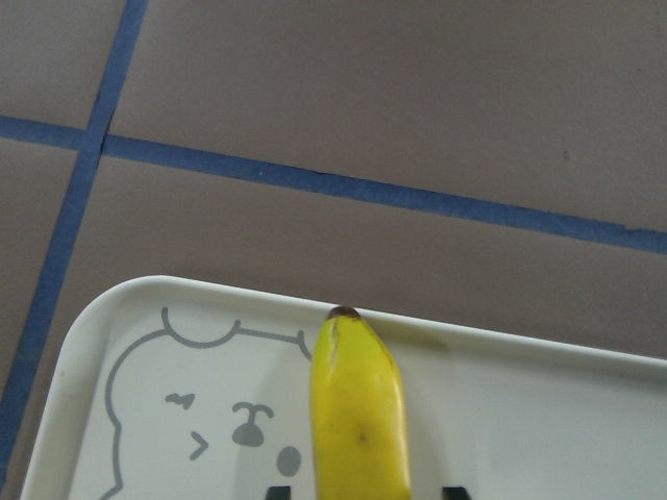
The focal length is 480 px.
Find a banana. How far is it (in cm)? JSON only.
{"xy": [357, 408], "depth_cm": 15.5}
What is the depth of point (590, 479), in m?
0.184
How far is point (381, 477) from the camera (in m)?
0.150
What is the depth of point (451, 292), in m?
0.200
